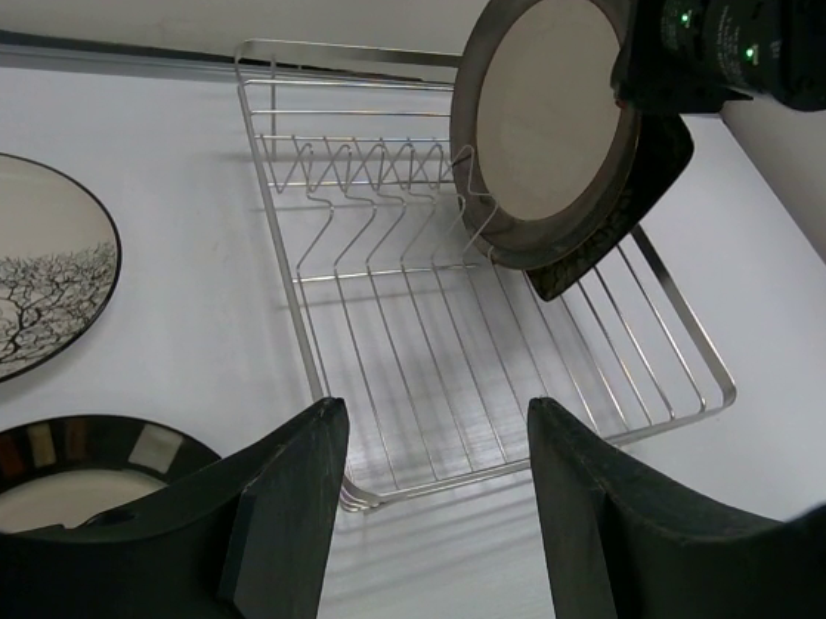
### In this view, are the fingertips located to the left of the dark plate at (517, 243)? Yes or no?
yes

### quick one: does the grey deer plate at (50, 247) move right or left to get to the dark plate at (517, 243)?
right

